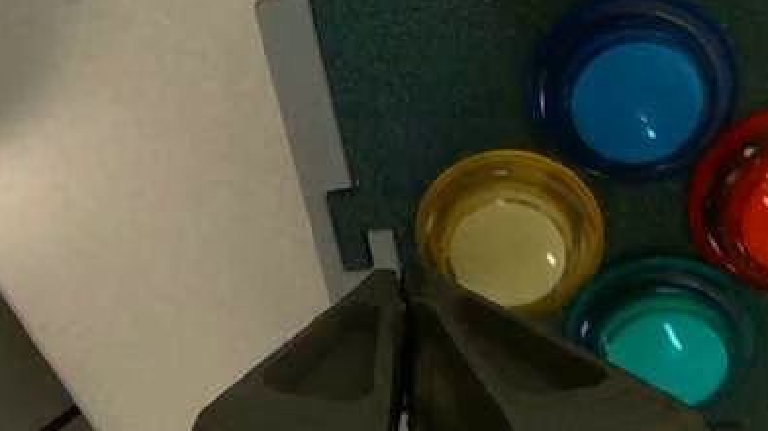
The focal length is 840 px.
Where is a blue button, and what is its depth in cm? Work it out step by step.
Pixel: (637, 89)
Edge pixels: (571, 102), (706, 102)
Apparent span = 706 - 571 = 135 px
Physical span ≈ 2.0 cm
Distance = focal length × physical span / apparent span = 840 × 2.0 / 135 = 12.4 cm
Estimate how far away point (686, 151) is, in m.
0.132
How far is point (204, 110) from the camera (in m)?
0.248
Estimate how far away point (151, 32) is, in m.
0.243
